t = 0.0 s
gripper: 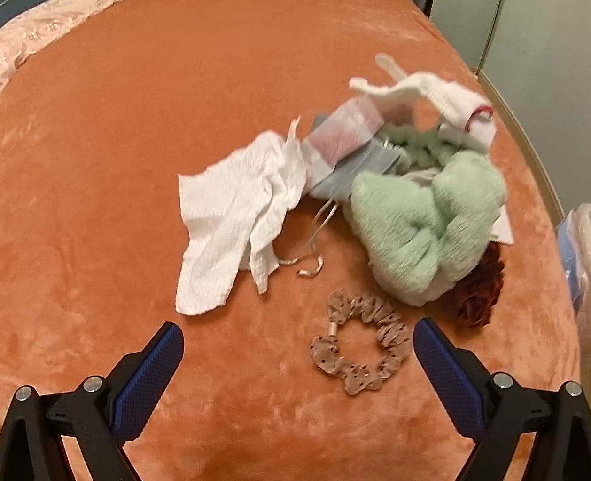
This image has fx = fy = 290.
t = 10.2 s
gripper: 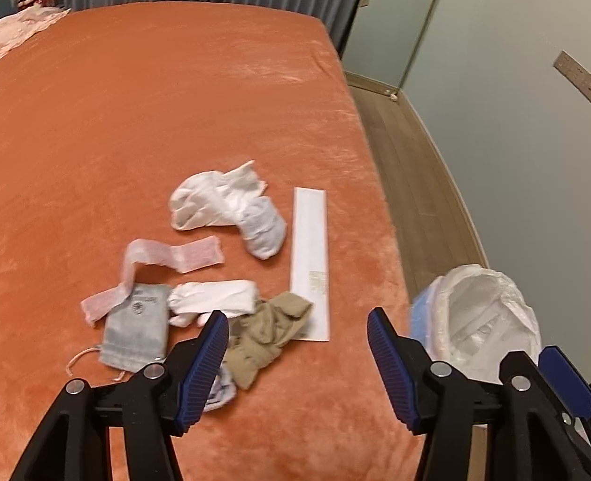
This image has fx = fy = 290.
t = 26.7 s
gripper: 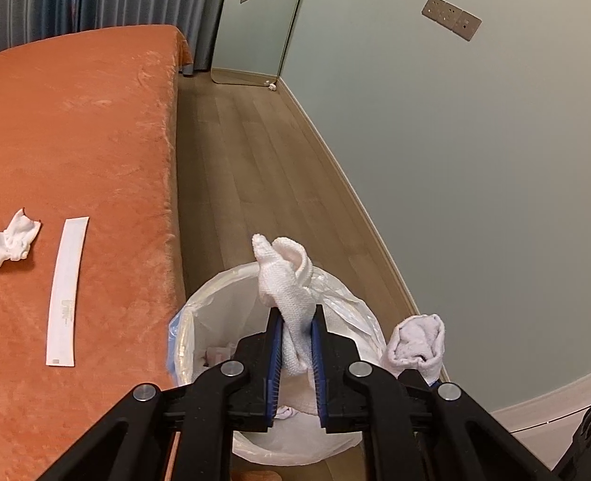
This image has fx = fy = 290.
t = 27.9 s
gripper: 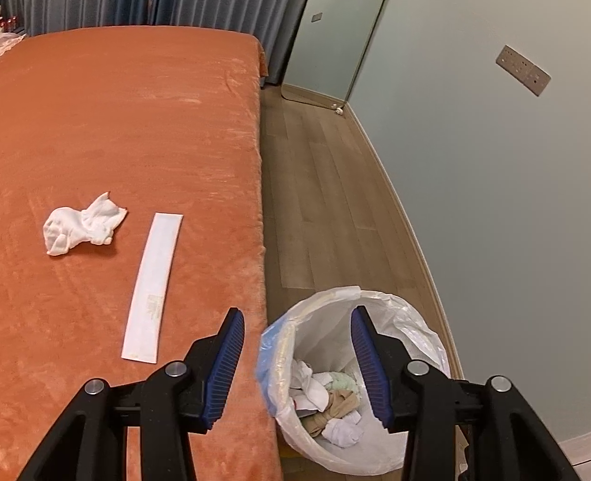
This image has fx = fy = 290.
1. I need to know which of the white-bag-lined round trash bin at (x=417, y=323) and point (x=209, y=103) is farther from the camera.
point (x=209, y=103)
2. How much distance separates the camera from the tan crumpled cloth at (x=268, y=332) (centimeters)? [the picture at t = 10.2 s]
~25.8 cm
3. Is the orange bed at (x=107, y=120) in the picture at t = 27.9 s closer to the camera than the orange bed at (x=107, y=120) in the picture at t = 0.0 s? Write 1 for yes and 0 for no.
0
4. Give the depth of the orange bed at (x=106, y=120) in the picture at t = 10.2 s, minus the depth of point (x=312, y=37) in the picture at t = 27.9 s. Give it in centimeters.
-116.2 cm
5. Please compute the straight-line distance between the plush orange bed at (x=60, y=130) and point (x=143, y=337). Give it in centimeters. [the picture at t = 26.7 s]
~50.3 cm
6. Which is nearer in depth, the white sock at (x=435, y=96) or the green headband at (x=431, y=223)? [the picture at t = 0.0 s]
the green headband
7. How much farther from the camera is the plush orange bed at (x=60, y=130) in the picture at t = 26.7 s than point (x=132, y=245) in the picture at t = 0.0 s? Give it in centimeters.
20.5 cm
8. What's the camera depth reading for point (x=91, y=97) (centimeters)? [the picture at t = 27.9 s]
~54.1 cm
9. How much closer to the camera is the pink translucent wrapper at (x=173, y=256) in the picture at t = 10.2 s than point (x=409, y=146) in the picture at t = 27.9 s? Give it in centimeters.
97.6 cm
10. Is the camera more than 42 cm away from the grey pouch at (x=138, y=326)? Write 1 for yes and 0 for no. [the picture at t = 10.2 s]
0
